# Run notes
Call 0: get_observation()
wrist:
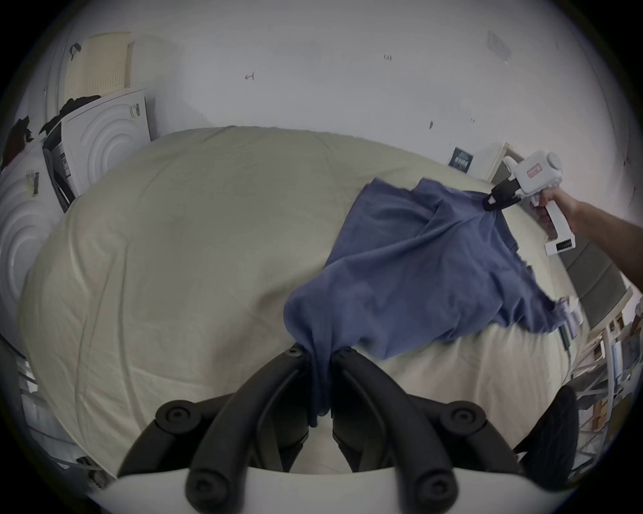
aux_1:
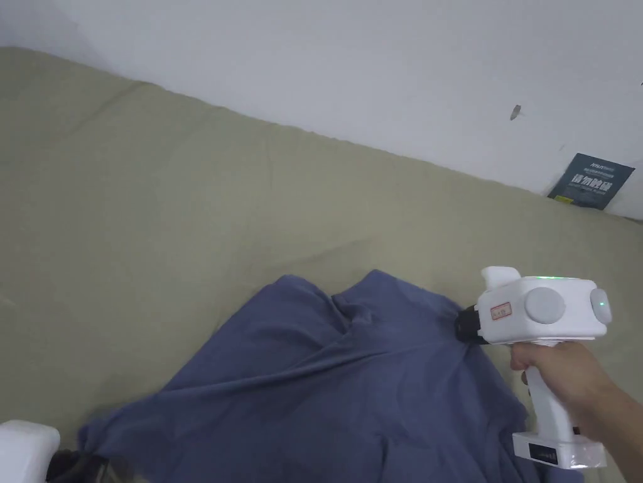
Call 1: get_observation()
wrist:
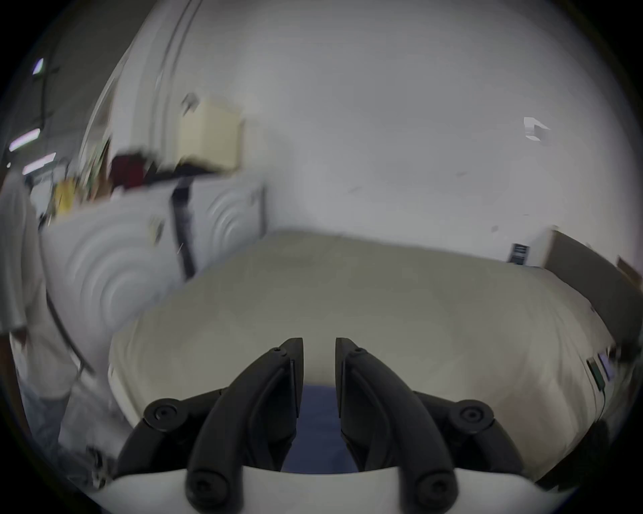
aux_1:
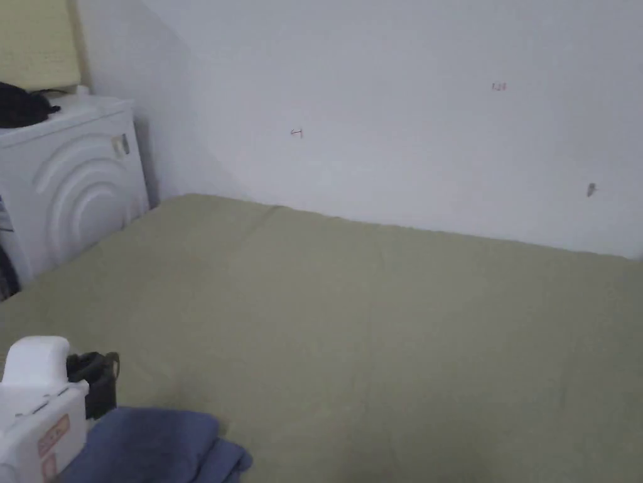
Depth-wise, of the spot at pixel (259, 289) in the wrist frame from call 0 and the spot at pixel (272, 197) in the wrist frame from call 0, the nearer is the spot at pixel (259, 289) in the wrist frame from call 0.
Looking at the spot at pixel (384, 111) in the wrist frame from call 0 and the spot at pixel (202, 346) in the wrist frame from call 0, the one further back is the spot at pixel (384, 111) in the wrist frame from call 0.
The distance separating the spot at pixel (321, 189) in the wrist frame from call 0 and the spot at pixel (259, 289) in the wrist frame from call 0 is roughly 241mm.
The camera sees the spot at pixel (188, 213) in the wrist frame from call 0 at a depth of 269mm.
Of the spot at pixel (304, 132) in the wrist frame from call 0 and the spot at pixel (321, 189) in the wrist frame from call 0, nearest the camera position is the spot at pixel (321, 189) in the wrist frame from call 0.
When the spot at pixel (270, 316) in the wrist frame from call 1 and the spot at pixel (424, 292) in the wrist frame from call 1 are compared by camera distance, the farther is the spot at pixel (424, 292) in the wrist frame from call 1.
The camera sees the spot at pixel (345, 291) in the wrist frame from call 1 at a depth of 624mm.
